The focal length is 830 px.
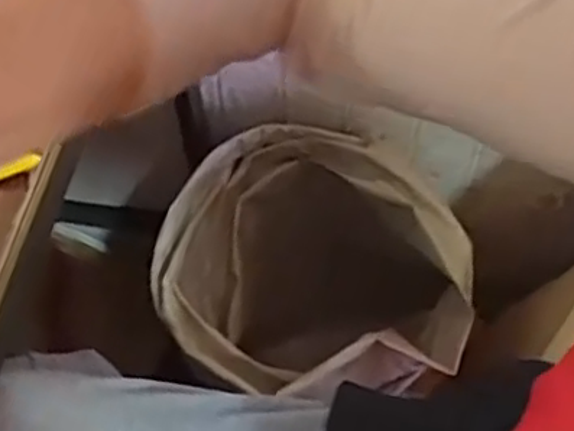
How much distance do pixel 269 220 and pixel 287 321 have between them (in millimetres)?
214

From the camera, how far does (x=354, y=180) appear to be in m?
0.902

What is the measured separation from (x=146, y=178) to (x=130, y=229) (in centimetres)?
12.4

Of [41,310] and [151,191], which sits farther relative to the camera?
[41,310]

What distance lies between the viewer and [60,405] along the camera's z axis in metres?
0.513

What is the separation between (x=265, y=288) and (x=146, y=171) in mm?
227

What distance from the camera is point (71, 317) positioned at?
1.297m

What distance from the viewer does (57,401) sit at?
51.4 centimetres

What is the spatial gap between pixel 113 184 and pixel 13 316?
0.304 metres

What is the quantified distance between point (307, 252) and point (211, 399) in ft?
1.469

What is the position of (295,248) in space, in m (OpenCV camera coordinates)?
(0.010, 0.039, 0.983)

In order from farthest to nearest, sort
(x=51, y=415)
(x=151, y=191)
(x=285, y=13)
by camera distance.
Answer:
1. (x=151, y=191)
2. (x=51, y=415)
3. (x=285, y=13)

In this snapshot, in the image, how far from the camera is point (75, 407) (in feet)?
1.693

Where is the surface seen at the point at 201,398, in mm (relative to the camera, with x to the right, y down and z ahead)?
(-57, 123, 555)

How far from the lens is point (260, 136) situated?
0.924 metres

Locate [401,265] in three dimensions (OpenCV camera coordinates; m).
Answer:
(0.140, 0.061, 1.024)

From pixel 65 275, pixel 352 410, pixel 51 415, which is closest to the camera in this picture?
pixel 51 415

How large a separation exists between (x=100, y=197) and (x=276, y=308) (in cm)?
30.3

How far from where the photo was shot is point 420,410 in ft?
1.951

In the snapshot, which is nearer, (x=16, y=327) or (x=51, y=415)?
(x=51, y=415)

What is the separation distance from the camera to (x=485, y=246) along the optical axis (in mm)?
1095

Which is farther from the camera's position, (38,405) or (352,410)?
(352,410)

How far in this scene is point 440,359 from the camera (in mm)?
846
